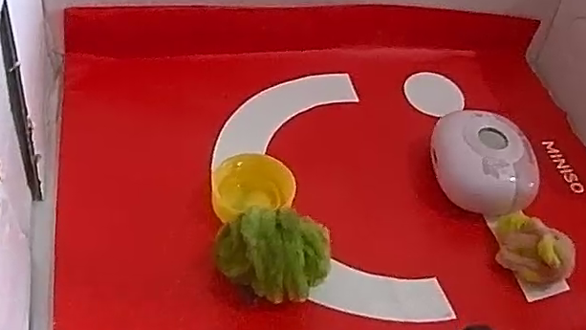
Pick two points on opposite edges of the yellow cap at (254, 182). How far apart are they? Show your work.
Real size ≈ 3.1 cm
Opposite edges: (211, 192), (293, 174)
Size in the image = sqrt((293 - 211)^2 + (192 - 174)^2) = 84 px
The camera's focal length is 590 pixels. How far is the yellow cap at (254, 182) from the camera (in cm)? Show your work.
Depth = focal length * real size / size in the image = 590 * 3.1 / 84 = 21.8 cm
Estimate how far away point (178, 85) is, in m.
0.264
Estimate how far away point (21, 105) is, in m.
0.188
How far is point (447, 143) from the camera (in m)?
0.229
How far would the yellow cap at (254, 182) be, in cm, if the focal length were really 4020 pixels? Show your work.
Depth = focal length * real size / size in the image = 4020 * 3.1 / 84 = 148.4 cm
